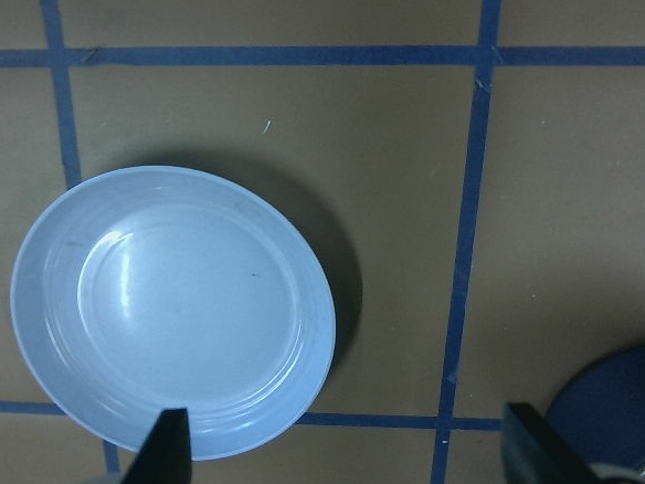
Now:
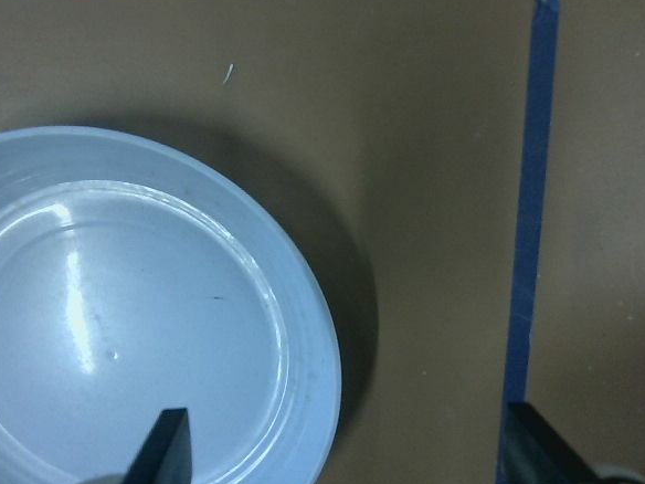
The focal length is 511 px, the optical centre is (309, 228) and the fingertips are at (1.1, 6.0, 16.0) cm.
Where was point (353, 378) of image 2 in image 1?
[344, 330]
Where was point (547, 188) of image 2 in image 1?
[479, 209]
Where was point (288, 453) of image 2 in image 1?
[299, 378]
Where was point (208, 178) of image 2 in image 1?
[251, 199]
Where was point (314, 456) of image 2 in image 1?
[316, 381]
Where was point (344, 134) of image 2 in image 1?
[343, 169]
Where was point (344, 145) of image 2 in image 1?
[343, 176]
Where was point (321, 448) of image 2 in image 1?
[321, 375]
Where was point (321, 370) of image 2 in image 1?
[323, 325]
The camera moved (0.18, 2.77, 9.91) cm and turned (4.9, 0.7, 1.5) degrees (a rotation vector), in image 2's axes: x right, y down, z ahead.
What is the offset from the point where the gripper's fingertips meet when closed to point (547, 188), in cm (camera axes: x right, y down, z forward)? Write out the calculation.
In image 1: (479, 209)
Lens distortion: small
Corrected for the turn = (479, 209) rotated by (-4.9, -0.7, -1.5) degrees = (472, 248)
Parallax in x = 472 − 547 = -75 px
Pixels from centre = 472 − 309 = 163 px
Depth = (focal length × move right − pixels from centre × move ahead) / parallax = (511 × 0.18 − 163 × 9.91) / (-75) = (91.98 − 1615.33) / (-75) = -1523.35 / (-75) = 20.3 cm
Right of the camera = (x − centre x) × depth / focal length = (547 − 309) × 20.3 / 511 = 9.5 cm
Down from the camera = (y − centre y) × depth / focal length = (188 − 228) × 20.3 / 511 = -1.6 cm
Offset = (right, down, depth) − fingertips = (9.5, -1.6, 20.3) − (1.1, 6.0, 16.0) = (8.4, -7.6, 4.3) cm
Is that point where the fingertips would close? no
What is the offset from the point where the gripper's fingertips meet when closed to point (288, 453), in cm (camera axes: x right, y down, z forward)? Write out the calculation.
In image 1: (299, 378)
Lens distortion: small
Corrected for the turn = (299, 378) rotated by (-4.9, -0.7, -1.5) degrees = (297, 427)
Parallax in y = 427 − 453 = -26 px
Pixels from centre = 427 − 228 = 199 px
Depth = (focal length × move down − pixels from centre × move ahead) / parallax = (511 × 2.77 − 199 × 9.91) / (-26) = (1415.47 − 1972.09) / (-26) = -556.62 / (-26) = 21.4 cm
Right of the camera = (x − centre x) × depth / focal length = (288 − 309) × 21.4 / 511 = -0.9 cm
Down from the camera = (y − centre y) × depth / focal length = (453 − 228) × 21.4 / 511 = 9.4 cm
Offset = (right, down, depth) − fingertips = (-0.9, 9.4, 21.4) − (1.1, 6.0, 16.0) = (-2.0, 3.4, 5.4) cm
Is that point where the fingertips would close? no
